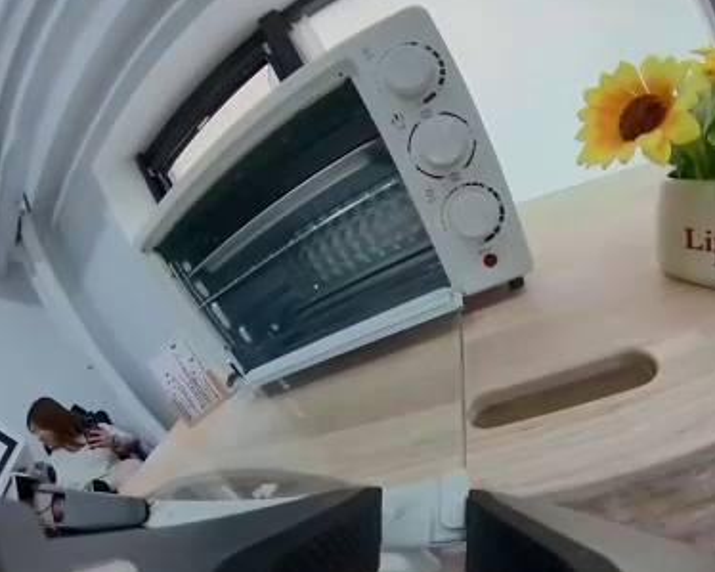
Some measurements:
A string stretched from the point at column 322, row 108 to the point at column 480, row 155 would measure 0.15 meters.
Looking at the point at column 480, row 155 and the point at column 671, row 381, the one further back is the point at column 480, row 155.
A string stretched from the point at column 238, row 123 to the point at column 329, row 251 would measure 0.31 meters.
Of the two, the point at column 322, row 108 and the point at column 631, row 134, the one nearest the camera is the point at column 631, row 134.
The point at column 238, row 123 sits 0.26 meters from the camera.
The point at column 304, row 270 sits 0.58 meters from the camera.
The point at column 329, row 251 has a depth from the camera of 0.55 meters.
